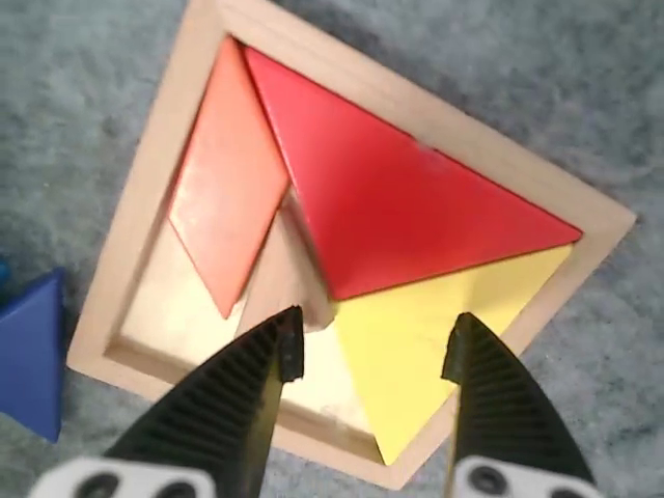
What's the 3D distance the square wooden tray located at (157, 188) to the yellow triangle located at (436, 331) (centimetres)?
9

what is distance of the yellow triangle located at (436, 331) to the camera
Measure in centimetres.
14

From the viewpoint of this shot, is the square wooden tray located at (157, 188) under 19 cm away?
yep

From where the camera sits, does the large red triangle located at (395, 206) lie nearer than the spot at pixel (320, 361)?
yep

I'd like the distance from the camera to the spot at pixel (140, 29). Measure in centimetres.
12

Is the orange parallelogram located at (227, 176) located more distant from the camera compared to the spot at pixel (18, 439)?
nope

